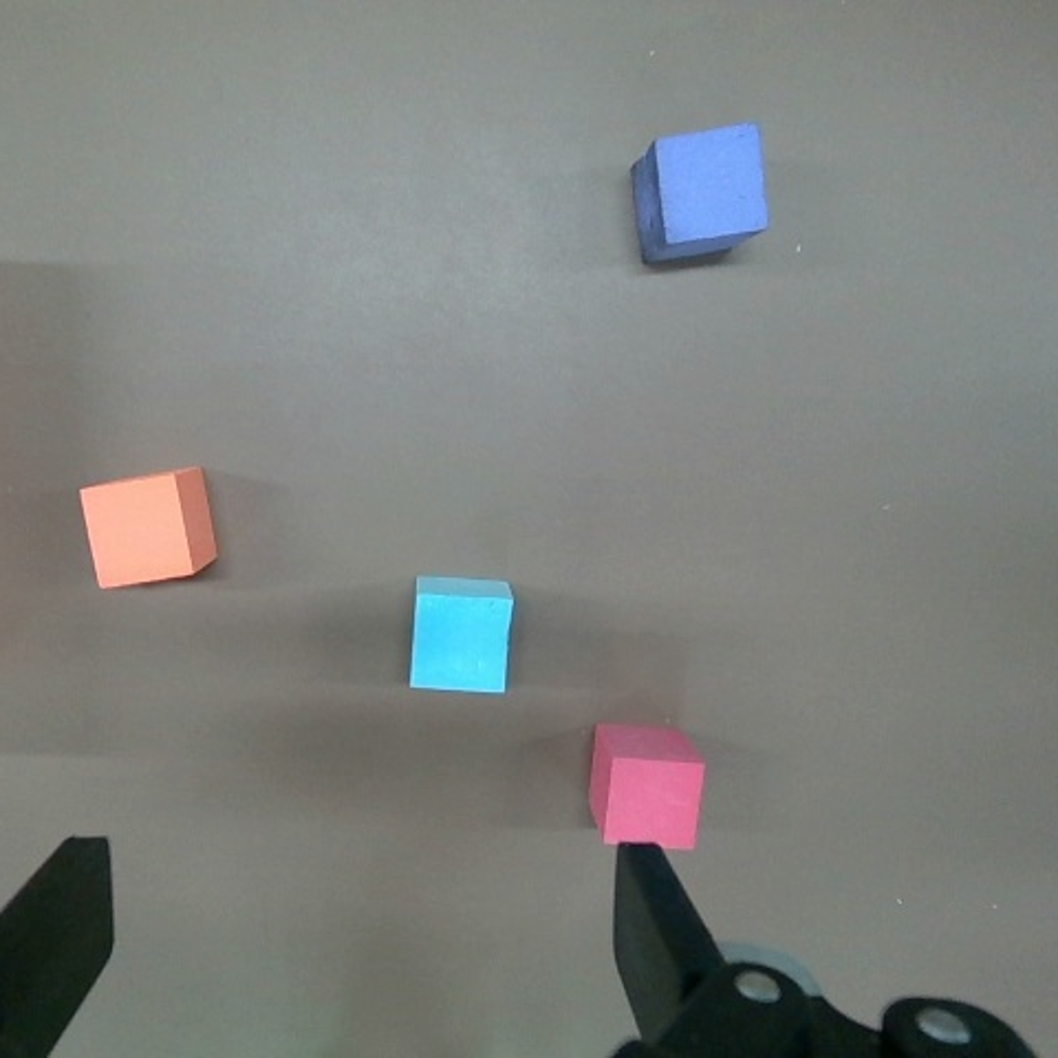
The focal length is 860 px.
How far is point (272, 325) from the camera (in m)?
0.555
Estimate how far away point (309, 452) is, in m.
0.568
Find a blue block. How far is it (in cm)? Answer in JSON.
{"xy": [702, 186], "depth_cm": 48.4}
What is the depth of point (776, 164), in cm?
53.2
